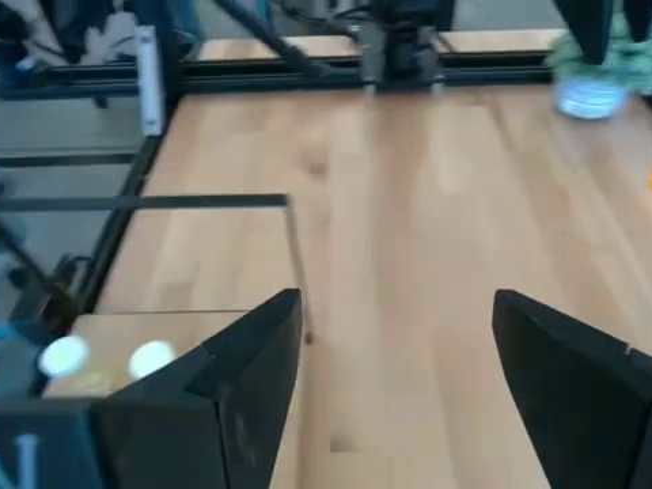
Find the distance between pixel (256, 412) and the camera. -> roughly 82 millimetres
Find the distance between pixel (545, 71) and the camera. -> roughly 673 millimetres
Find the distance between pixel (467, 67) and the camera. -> roughly 697 millimetres
